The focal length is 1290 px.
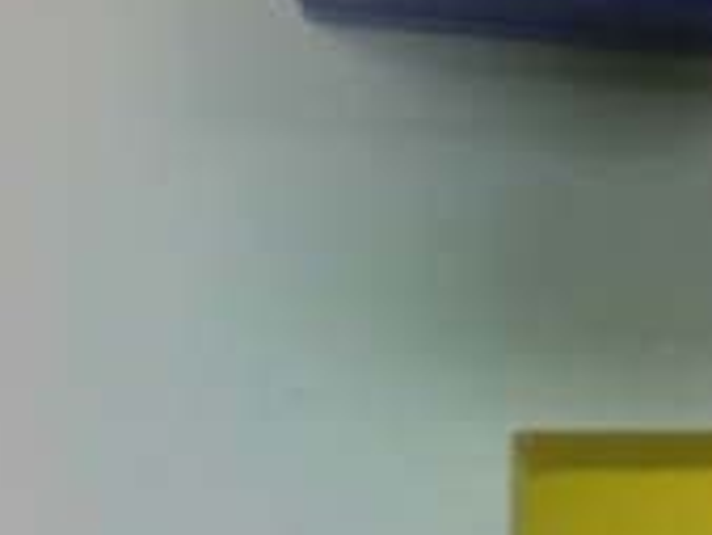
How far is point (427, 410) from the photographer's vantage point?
8.22 inches

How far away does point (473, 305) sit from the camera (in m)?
0.209

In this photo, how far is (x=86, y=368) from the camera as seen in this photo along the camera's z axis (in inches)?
8.35

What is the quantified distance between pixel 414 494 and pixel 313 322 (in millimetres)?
33

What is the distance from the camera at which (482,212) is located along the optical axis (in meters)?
0.209

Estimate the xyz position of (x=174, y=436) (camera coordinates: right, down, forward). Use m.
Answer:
(-0.029, 0.027, 0.211)

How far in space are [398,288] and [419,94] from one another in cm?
3.1

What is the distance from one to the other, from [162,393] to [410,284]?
0.145 feet

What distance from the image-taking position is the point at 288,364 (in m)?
0.210

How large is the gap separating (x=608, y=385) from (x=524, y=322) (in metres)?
0.017

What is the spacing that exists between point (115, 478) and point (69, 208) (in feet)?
0.145

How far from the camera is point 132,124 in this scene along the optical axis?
213mm

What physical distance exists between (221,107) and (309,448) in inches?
2.24

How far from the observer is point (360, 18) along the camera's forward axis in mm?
206

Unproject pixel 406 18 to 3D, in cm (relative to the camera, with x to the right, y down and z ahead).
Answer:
(0.8, -3.8, 20.4)

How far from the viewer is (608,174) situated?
0.208m

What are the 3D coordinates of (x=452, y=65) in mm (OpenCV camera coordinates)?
(16, -33, 210)

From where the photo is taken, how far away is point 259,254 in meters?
0.211
